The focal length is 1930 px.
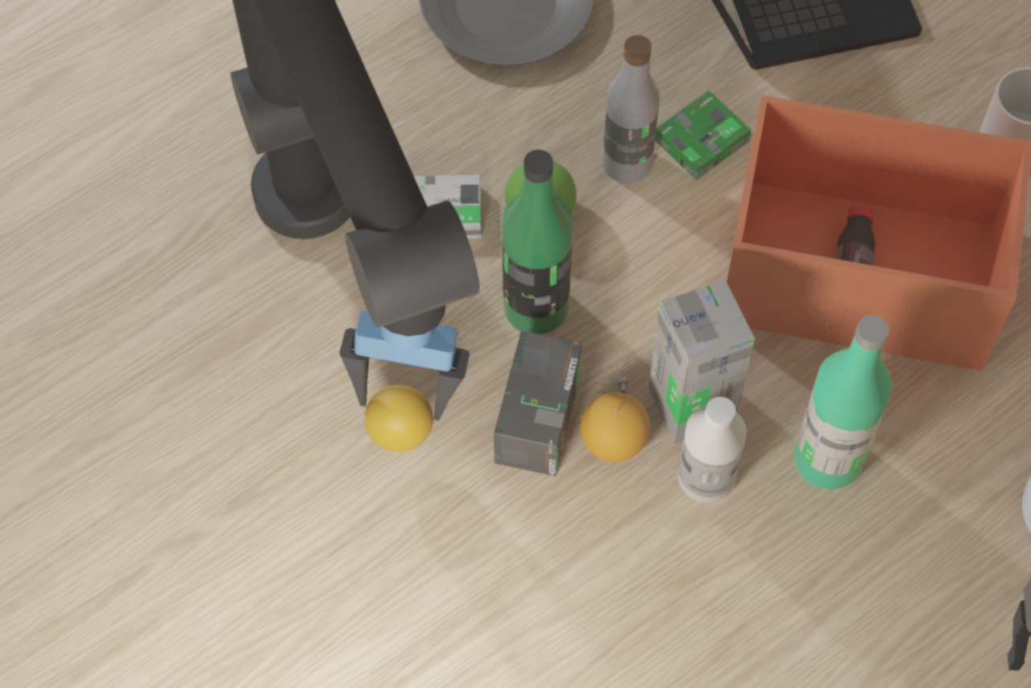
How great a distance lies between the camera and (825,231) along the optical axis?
2.256 meters

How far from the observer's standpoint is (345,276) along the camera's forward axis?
2.232m

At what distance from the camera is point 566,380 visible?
2.082m

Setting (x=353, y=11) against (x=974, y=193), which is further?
(x=353, y=11)

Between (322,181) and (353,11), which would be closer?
(322,181)

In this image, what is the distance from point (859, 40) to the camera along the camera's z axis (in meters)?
2.372

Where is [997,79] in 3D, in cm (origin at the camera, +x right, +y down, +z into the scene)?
(59.0, -32.4, 235.9)

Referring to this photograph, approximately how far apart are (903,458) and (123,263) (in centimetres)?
91.6

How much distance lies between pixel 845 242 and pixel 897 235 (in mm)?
85

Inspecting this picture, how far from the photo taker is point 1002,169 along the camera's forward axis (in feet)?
7.082

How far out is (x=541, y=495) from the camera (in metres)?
2.104

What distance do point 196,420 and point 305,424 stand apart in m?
0.121

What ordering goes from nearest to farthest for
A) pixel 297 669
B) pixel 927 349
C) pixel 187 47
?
pixel 297 669 → pixel 927 349 → pixel 187 47

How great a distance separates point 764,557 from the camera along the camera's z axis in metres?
2.070

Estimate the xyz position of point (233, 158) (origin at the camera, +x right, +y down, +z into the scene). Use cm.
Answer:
(-33.8, -22.2, 230.8)

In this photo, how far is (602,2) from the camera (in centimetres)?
241.5

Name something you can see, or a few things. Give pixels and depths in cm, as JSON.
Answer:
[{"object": "box", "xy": [698, 354], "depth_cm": 195.8}]

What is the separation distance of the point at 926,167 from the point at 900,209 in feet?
0.308
